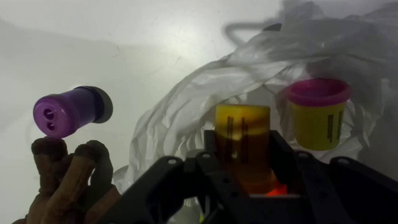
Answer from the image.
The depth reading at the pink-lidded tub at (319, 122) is 19.4 cm.
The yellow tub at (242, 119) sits 15.6 cm from the camera.
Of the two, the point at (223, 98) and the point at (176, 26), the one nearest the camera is the point at (223, 98).
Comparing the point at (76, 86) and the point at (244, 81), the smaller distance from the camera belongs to the point at (244, 81).
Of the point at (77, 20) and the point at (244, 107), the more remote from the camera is the point at (77, 20).
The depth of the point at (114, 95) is 27.1 cm.
